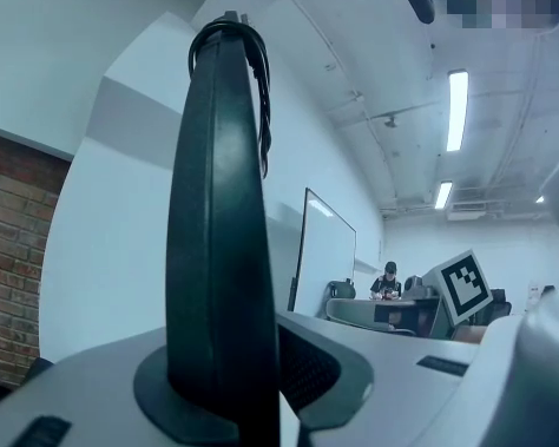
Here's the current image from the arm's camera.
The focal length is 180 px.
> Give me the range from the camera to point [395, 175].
Somewhere near 282cm.
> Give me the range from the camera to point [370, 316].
Somewhere near 17cm.
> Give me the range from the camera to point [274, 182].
Somewhere near 110cm.
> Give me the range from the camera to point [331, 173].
Somewhere near 188cm.
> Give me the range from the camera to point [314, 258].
Somewhere near 115cm.
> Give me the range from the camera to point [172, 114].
Somewhere near 45cm.
